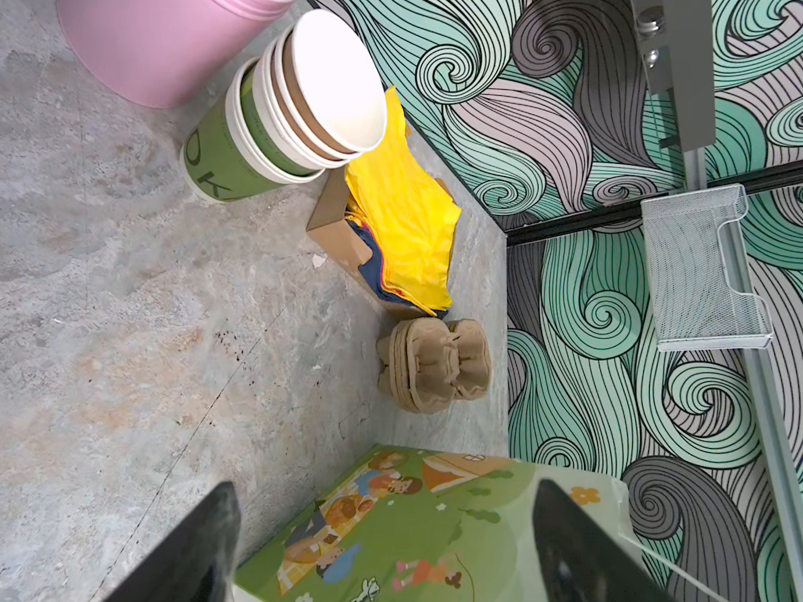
The off-center distance of the pink cup from the gripper centerline is 14.5 cm to the left.
Relative to the camera, the pink cup sits at a depth of 24.6 cm.
To point right at the pink cup, the image-frame shift for the gripper is up.
